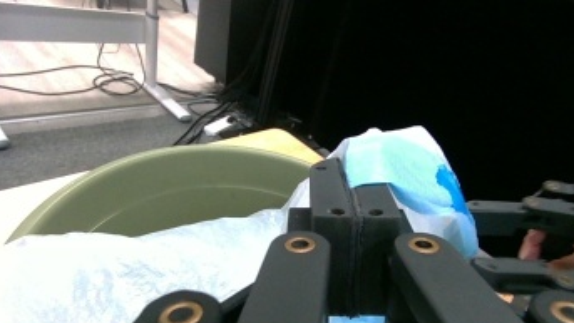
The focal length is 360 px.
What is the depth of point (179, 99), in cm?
201.5
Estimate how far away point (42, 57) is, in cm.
191.7
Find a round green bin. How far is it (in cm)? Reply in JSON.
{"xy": [169, 188], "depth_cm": 24.6}
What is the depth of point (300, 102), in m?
1.749
